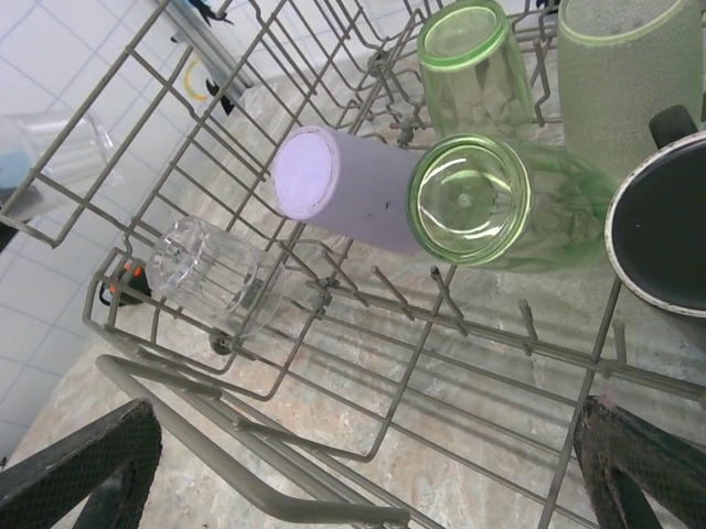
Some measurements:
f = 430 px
From the camera's viewpoint, the farther of point <643, 119> and point <120, 238> is point <120, 238>.
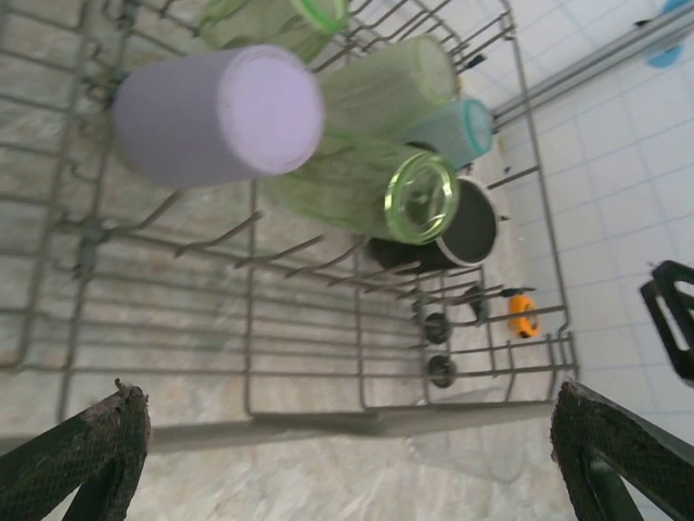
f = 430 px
From the camera's viewpoint, the farther of point <550, 17> and point <317, 348> is point <550, 17>.
